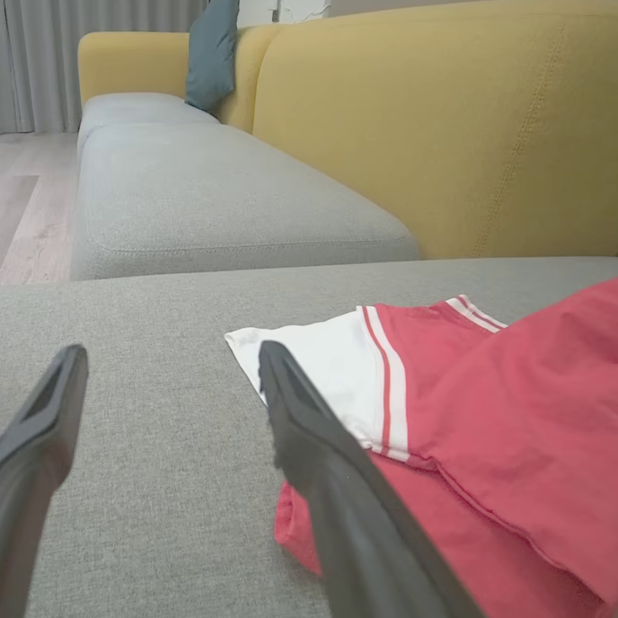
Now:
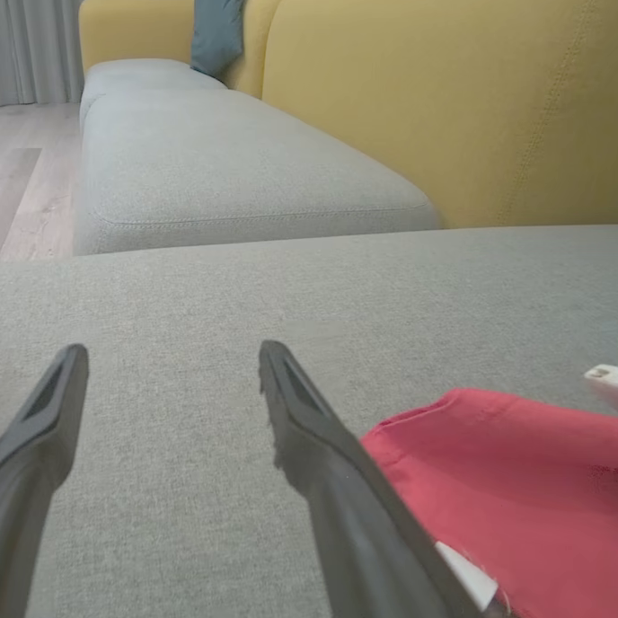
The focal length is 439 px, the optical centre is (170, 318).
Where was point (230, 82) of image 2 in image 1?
[222, 117]
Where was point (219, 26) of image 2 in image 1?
[212, 64]
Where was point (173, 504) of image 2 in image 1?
[167, 508]
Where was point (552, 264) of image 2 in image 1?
[520, 293]
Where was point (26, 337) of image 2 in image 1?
[30, 356]
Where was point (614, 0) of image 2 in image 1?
[576, 51]
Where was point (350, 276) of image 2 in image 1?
[332, 303]
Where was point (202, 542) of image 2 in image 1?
[193, 542]
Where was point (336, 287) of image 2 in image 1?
[318, 313]
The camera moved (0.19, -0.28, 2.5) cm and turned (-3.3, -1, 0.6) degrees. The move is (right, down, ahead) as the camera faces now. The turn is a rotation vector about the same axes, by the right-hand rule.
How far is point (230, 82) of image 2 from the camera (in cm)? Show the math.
In image 1: (222, 117)
Lens distortion: small
With the camera's turn undone = (222, 117) rotated by (3.3, 1, -0.6) degrees = (229, 84)
Shift in y = 84 - 82 = 2 px, too small to triangulate
Depth by eye ~ 177.6 cm
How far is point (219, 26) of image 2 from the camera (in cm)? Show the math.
In image 1: (212, 64)
Lens distortion: small
With the camera's turn undone = (212, 64) rotated by (3.3, 1, -0.6) degrees = (219, 28)
Shift in y = 28 - 26 = 2 px, too small to triangulate
Depth by eye ~ 166.3 cm
